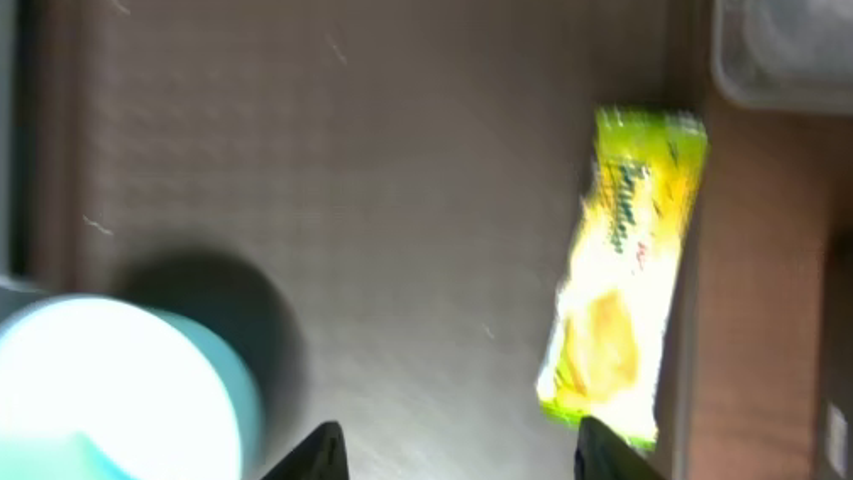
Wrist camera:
<question>Would a person facing the camera need to reach to their right to get the light blue bowl at (107, 418)?</question>
<answer>yes</answer>
<question>With the camera turning leftward, would whatever is at the centre of the current view leave the shot later or earlier than the snack wrapper at (615, 294)?</question>
<answer>later</answer>
<question>Which side of the snack wrapper at (615, 294) do I put my fingers on to slide it farther from the gripper, right or left, in the camera view?</question>
<answer>left</answer>
